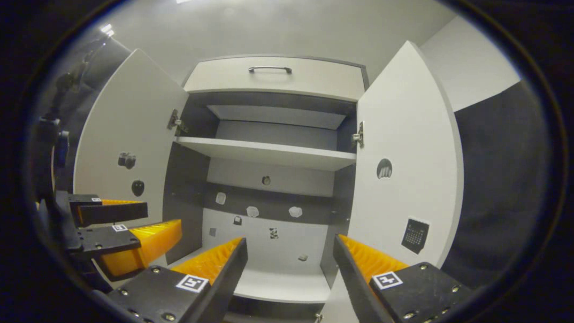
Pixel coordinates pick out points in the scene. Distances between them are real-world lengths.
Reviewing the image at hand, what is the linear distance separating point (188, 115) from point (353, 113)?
491 mm

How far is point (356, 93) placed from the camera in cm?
40.0

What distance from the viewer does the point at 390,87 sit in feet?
0.759

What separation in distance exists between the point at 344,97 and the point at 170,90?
46.4 cm

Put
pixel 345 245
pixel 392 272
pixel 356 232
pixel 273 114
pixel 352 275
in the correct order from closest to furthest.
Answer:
pixel 392 272 → pixel 352 275 → pixel 345 245 → pixel 356 232 → pixel 273 114

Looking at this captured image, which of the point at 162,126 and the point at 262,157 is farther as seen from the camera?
the point at 262,157

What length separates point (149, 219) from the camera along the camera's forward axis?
309 mm

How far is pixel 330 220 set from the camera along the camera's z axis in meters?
0.555

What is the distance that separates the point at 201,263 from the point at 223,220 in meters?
0.564

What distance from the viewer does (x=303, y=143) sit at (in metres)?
0.636

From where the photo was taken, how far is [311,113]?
529 millimetres

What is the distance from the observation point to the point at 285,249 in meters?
0.561

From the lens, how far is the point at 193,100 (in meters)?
0.459

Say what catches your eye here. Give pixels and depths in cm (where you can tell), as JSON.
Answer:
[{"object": "dark handle", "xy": [269, 69], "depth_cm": 42.0}, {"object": "shoe cabinet", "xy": [266, 155]}]

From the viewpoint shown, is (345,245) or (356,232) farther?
(356,232)

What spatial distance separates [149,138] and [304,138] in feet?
1.696

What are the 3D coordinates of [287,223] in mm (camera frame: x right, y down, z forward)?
(0, 256, 581)

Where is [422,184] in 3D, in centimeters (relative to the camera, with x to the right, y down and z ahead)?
(15.4, 2.8, 14.8)
